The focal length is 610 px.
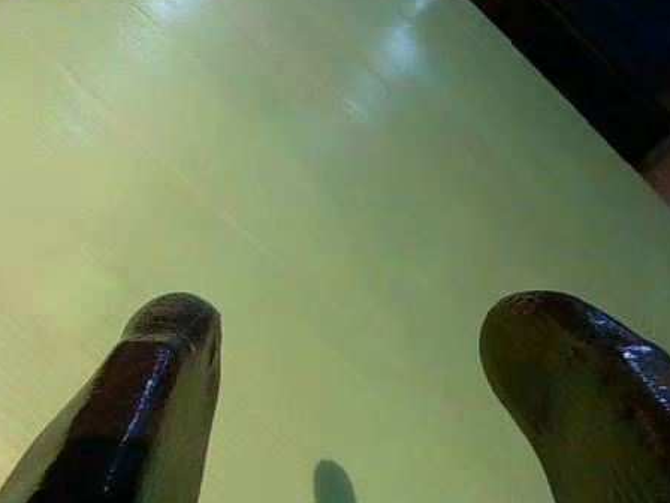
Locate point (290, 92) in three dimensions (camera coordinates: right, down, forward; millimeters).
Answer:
(-21, -75, 290)

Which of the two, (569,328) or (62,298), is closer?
(569,328)

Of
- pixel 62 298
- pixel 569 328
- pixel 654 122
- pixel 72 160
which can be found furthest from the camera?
pixel 654 122

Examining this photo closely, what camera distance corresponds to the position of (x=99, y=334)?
16.1 cm

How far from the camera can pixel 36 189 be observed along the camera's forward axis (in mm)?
176

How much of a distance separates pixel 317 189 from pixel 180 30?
3.59 inches

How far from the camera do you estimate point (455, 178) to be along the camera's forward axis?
0.34 m

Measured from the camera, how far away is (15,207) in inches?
6.63

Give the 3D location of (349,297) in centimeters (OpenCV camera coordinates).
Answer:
(0.5, 1.7, 22.9)

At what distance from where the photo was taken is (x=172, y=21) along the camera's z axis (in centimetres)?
26.7

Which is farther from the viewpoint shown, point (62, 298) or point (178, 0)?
point (178, 0)

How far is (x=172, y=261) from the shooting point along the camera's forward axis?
190 millimetres

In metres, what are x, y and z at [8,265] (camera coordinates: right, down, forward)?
(-0.085, 0.004, 0.157)

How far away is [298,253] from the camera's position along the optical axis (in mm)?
226

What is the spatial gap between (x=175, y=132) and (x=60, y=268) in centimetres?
7.9

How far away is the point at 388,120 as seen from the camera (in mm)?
331

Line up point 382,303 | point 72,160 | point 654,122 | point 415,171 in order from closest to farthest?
point 72,160 → point 382,303 → point 415,171 → point 654,122

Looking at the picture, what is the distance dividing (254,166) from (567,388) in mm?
180

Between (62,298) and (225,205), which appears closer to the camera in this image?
(62,298)

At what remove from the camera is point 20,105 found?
19.1 centimetres

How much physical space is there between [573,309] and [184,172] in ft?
0.53

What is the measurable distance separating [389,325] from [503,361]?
0.437ft

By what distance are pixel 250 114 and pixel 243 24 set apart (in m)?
0.07
